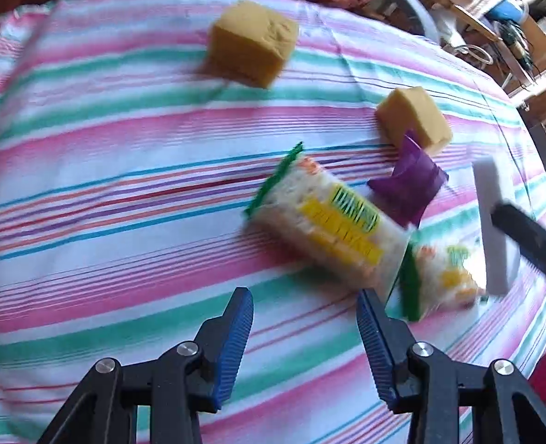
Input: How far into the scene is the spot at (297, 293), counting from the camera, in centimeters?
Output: About 16 cm
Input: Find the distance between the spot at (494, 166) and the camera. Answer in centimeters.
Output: About 13 cm
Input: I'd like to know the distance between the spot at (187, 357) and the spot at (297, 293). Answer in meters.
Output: About 0.10 m
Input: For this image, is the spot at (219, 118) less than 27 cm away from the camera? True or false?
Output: True
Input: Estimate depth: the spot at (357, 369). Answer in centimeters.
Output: About 16 cm
